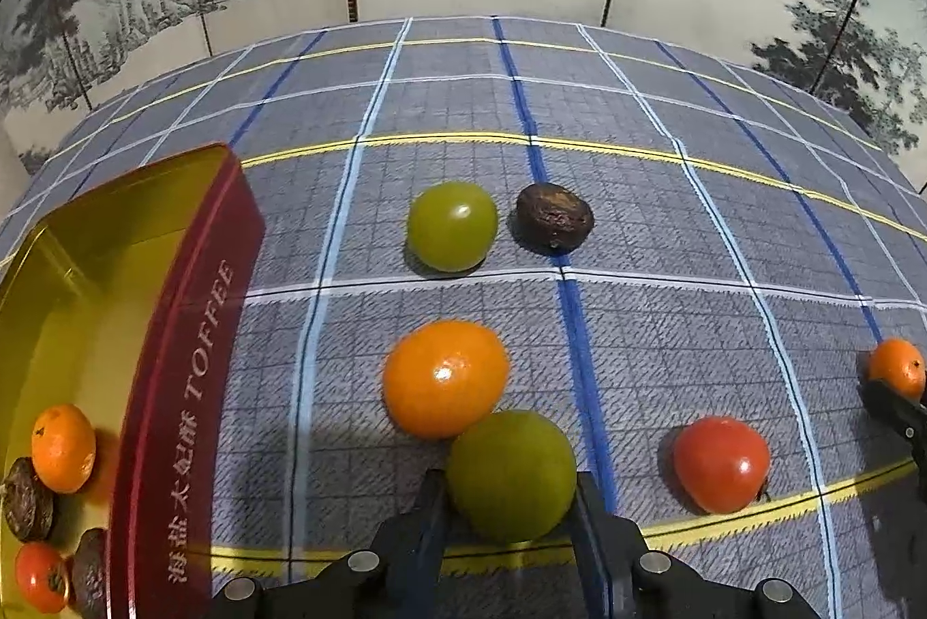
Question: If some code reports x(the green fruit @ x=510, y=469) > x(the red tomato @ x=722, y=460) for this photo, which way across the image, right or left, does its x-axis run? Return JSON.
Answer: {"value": "left"}

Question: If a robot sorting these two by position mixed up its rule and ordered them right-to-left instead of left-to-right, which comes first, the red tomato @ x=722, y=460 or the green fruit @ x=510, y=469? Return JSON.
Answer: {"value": "the red tomato"}

